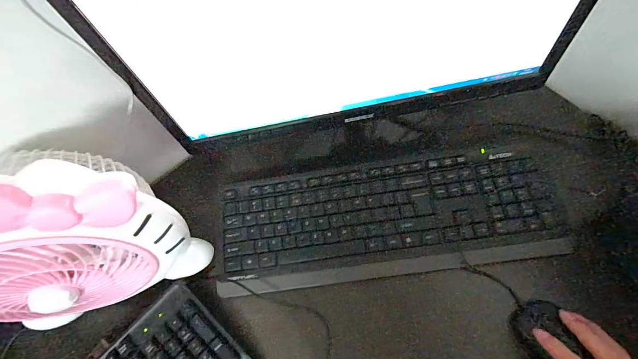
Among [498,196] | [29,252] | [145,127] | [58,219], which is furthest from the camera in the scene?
[145,127]

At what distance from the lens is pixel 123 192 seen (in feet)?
0.928

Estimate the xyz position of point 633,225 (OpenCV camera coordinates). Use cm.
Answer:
(32.9, 4.8, 34.3)

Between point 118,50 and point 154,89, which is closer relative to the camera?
point 118,50

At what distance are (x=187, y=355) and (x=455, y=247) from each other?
14.10 inches

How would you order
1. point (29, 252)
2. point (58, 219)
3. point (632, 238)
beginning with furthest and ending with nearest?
point (632, 238)
point (29, 252)
point (58, 219)

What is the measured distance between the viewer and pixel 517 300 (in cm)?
39.6

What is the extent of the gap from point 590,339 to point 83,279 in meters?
0.534

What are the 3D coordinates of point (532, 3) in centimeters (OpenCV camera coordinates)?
(22.6, -18.7, 34.8)

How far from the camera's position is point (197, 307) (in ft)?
1.350

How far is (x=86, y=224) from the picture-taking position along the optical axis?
0.281 metres

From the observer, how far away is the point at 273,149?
47.8cm

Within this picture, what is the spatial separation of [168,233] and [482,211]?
1.268 feet

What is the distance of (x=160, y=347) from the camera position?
39.7 cm

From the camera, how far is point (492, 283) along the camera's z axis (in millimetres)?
408

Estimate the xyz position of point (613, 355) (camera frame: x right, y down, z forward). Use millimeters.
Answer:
(291, 174, 324)

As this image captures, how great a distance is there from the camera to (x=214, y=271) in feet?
1.433

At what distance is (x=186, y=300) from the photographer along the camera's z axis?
1.358ft

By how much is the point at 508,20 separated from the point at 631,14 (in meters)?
0.150

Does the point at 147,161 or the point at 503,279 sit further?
the point at 147,161

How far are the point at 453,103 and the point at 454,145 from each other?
57mm

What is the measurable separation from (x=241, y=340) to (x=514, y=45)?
482 millimetres
